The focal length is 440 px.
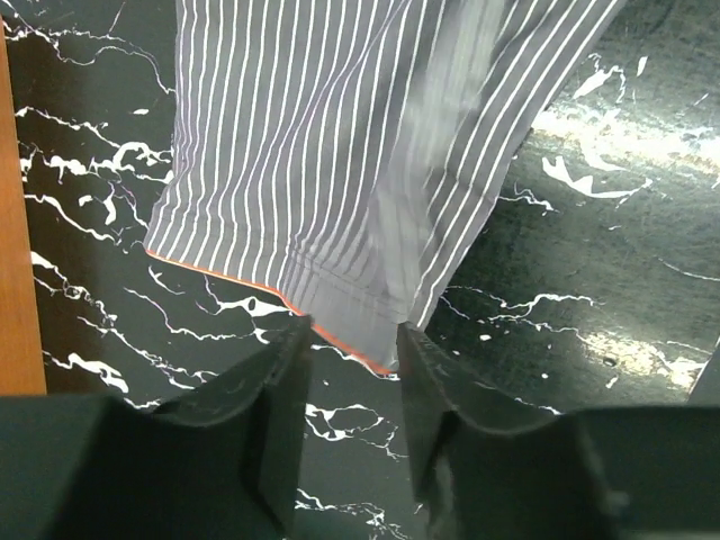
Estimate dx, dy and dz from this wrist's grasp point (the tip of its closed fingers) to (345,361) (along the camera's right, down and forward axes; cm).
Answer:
(-0.6, 2.5, 7.3)

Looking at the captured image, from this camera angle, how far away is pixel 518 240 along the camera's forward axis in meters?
0.184

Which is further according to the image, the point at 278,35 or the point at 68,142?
the point at 68,142

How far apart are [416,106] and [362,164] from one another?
3.2cm

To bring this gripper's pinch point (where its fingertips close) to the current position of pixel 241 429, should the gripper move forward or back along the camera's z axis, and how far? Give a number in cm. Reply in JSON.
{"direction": "back", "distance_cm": 8.5}

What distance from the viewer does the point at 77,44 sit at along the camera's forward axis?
0.242 metres

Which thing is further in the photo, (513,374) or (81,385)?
(81,385)

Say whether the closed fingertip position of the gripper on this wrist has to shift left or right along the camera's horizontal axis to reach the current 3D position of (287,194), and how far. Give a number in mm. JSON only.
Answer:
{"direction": "left", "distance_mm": 32}

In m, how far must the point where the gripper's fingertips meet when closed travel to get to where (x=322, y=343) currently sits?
0.080

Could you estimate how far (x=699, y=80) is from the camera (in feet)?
0.504

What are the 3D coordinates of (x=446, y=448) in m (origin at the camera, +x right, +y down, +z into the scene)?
(0.013, 0.028, 0.069)

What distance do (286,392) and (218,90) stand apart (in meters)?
0.159

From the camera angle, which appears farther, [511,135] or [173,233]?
[173,233]

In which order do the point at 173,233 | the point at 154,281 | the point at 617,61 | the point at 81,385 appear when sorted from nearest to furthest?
the point at 617,61
the point at 173,233
the point at 154,281
the point at 81,385

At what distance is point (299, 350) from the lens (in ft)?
0.388

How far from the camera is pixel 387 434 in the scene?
22.2 centimetres

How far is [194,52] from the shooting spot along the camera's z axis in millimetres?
199

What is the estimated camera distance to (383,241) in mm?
182

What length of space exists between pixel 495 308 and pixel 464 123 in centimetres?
7.9

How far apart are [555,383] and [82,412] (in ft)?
0.627

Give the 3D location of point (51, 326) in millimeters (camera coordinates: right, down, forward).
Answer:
(-210, 36, 293)

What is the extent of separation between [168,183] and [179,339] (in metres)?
0.090

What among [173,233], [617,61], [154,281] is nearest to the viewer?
[617,61]

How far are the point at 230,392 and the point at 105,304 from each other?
0.764 feet

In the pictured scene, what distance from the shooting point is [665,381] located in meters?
0.175

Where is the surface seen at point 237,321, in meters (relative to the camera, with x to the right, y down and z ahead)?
(-0.068, 0.026, 0.240)

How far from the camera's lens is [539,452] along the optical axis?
41 mm
